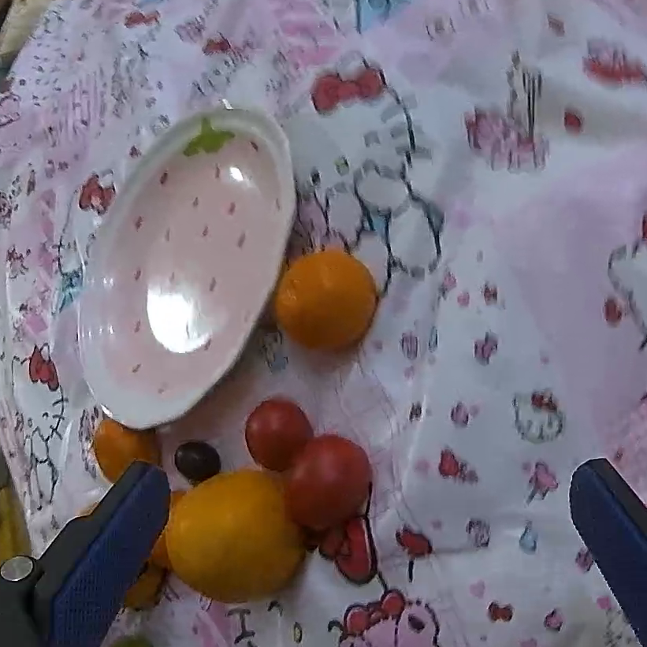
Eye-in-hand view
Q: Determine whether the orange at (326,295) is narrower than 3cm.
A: nope
